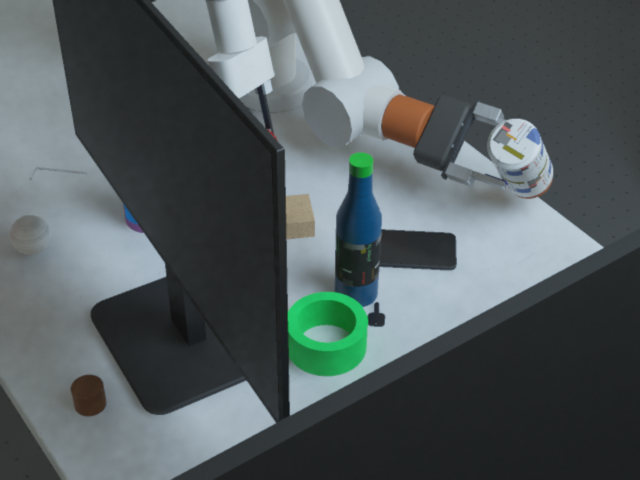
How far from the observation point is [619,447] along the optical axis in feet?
4.69

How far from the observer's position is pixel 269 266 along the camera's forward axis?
1.07 m

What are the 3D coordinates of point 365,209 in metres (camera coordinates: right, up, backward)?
(0.058, 0.039, -1.442)

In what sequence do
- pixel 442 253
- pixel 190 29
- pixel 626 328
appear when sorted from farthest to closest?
1. pixel 190 29
2. pixel 442 253
3. pixel 626 328

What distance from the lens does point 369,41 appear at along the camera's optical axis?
11.858 ft

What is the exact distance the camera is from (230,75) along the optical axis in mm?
1548

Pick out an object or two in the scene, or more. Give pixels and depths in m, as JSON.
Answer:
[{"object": "key", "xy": [376, 317], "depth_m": 1.526}]

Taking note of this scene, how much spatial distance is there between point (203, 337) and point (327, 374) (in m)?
0.17

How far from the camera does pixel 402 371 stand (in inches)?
40.32

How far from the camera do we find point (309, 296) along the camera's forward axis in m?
1.49

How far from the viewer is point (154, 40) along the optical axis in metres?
1.14

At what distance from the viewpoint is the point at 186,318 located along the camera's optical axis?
1.44 m

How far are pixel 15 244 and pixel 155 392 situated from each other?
33.5 centimetres

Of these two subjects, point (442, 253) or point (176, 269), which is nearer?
point (176, 269)

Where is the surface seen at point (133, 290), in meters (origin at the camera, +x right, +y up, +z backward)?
(-0.255, -0.069, -1.553)

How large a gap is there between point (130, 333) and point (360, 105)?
1.558 feet

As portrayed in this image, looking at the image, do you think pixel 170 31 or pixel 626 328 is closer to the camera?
pixel 170 31

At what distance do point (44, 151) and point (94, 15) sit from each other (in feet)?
1.76
